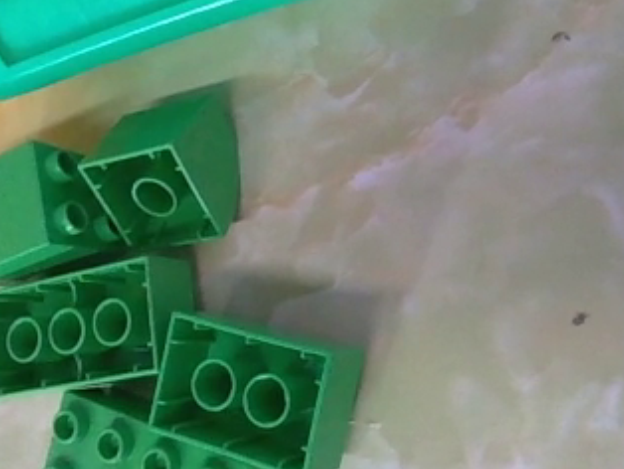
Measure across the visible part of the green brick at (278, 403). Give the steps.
Real size: about 5.1 cm
Edge pixels: (160, 376), (350, 420)
Size in the image = sqrt((350 - 160)^2 + (420 - 376)^2) = 195 px
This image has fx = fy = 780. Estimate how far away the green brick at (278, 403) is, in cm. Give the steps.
Distance from the camera = focal length * real size / size in the image = 780 * 5.1 / 195 = 20.4 cm
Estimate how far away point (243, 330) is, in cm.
19.4
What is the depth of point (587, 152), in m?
0.193
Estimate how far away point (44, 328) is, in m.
0.222
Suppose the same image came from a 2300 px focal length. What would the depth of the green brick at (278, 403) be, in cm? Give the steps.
Distance from the camera = focal length * real size / size in the image = 2300 * 5.1 / 195 = 60.2 cm
